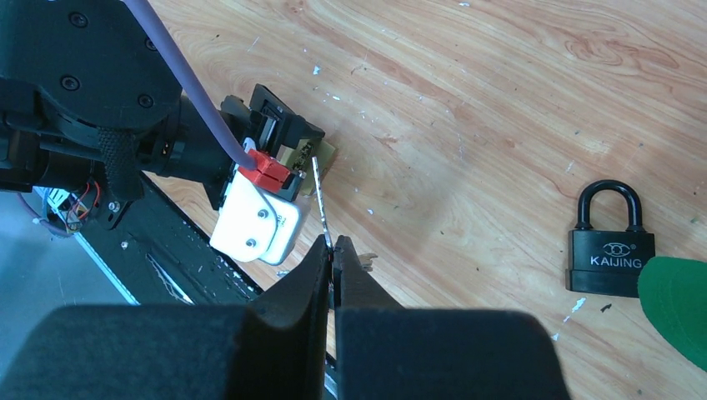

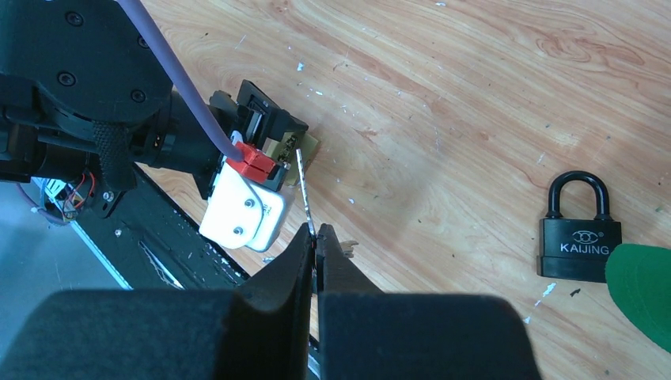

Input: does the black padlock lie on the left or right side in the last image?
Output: right
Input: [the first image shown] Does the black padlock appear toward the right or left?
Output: right
